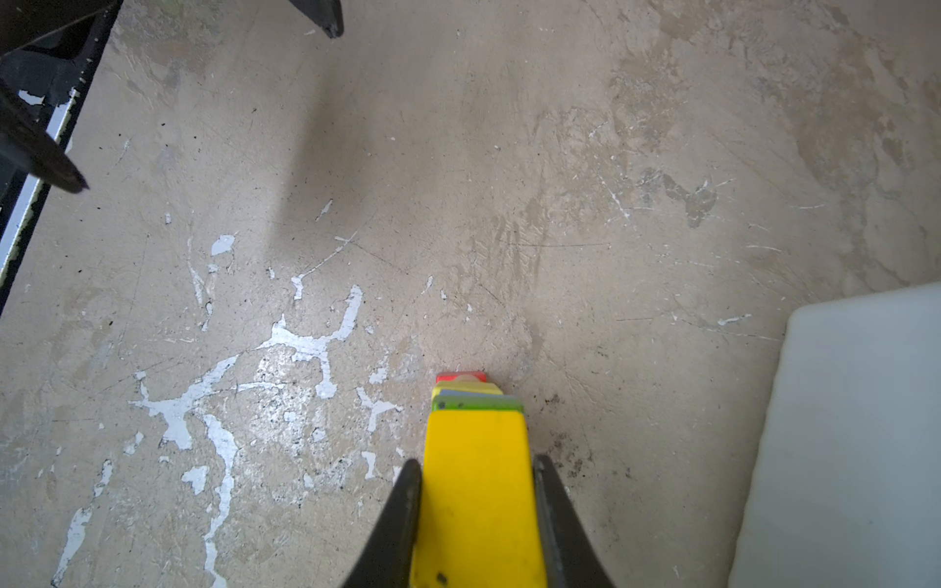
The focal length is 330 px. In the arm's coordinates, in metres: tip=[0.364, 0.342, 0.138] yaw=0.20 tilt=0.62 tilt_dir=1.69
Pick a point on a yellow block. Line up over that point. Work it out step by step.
Yellow block: at (478, 548)
Spot straight below the gripper: (466, 480)
Error right in the picture: about 0.002 m
Error up in the picture: about -0.007 m
Picture right, in the arm's axes = (cos(yaw), sin(yaw)) = (cos(0.20), sin(0.20)) = (0.980, 0.199)
Picture up, in the arm's axes = (-sin(yaw), cos(yaw)) = (-0.199, 0.980)
Move = error right * picture right + error up * picture up = 0.002 * (0.980, 0.199) + (-0.007) * (-0.199, 0.980) = (0.003, -0.006) m
Goal = tip + move = (0.364, 0.342) + (0.003, -0.006) = (0.367, 0.336) m
Distance to move = sqrt(0.003^2 + (-0.006)^2) = 0.007 m
Lined up before moving (within 0.02 m)? 0.007 < 0.02, so yes
